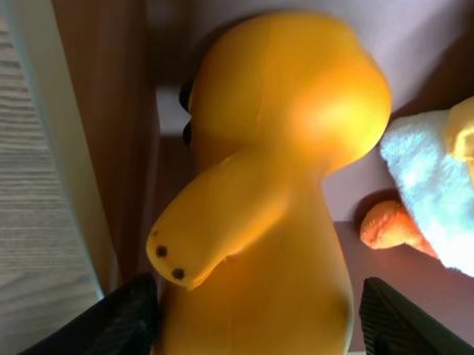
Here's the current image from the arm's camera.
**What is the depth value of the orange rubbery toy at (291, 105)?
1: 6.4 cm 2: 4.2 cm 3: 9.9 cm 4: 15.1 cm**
3: 9.9 cm

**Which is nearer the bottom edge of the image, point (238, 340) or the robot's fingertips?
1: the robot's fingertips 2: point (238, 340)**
2: point (238, 340)

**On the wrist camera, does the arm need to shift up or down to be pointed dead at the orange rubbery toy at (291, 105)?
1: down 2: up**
2: up

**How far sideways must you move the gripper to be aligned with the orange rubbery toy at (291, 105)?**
Right: 1.0 cm.

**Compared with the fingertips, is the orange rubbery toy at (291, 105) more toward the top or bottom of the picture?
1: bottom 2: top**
2: top

